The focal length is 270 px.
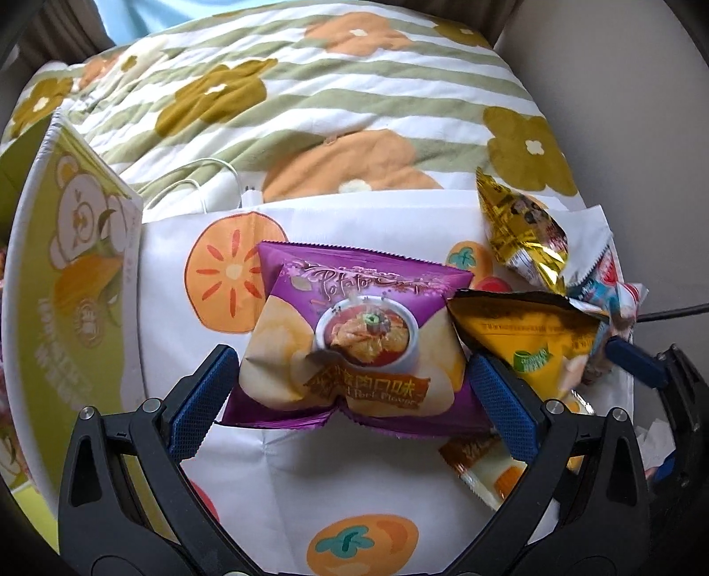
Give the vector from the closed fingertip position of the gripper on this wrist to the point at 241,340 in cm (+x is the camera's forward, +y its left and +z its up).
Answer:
(4.1, 7.8, -1.1)

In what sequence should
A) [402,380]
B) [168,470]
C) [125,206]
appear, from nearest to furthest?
1. [168,470]
2. [402,380]
3. [125,206]

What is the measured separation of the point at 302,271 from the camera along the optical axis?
0.118 meters

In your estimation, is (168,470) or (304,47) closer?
(168,470)

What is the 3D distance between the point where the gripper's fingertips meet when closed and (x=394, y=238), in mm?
102

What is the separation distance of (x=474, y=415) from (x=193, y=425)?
110 mm

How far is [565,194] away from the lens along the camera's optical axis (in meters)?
0.454

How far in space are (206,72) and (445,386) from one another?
2.544 ft

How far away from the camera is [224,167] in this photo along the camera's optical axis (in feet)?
1.320

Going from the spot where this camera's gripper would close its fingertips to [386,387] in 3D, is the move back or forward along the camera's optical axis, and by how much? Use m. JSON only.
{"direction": "back", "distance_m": 0.030}

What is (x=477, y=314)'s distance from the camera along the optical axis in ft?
0.338

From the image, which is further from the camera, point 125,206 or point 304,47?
point 304,47

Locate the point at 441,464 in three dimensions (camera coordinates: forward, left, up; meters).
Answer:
(0.160, -0.065, -0.143)

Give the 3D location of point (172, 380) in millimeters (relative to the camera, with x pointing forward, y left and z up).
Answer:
(155, 133, -78)

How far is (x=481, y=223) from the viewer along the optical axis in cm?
21.7

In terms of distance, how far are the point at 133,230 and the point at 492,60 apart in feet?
3.215

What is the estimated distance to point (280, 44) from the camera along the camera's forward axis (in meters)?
0.504

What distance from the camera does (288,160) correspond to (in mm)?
433

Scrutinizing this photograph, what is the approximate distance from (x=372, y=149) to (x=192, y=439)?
0.491 m

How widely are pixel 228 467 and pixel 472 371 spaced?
0.591 ft

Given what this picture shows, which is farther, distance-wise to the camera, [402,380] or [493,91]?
[493,91]

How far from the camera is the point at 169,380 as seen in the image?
0.507 ft

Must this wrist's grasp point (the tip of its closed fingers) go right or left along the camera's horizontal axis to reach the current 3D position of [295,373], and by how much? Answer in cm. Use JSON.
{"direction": "left", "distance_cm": 2.4}

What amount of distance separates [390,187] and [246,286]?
328 millimetres

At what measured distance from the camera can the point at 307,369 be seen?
10.2 centimetres

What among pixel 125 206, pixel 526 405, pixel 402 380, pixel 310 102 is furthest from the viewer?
pixel 310 102

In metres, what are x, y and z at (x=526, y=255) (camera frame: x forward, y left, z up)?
(0.167, -0.122, 0.013)
